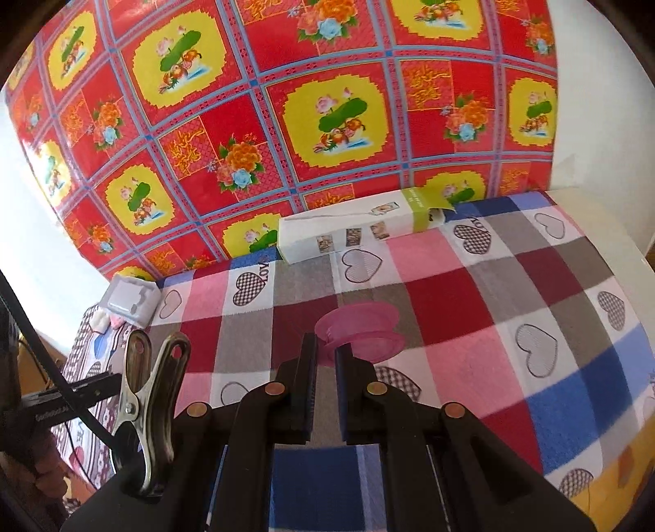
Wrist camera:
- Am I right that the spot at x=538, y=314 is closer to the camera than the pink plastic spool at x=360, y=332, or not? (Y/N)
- N
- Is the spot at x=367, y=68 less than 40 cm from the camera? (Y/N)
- Y
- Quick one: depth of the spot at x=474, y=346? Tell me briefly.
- The depth at the spot at x=474, y=346 is 19.2 cm.
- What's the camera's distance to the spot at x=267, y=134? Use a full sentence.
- Measured from the camera, the spot at x=267, y=134 is 26.0 cm away.
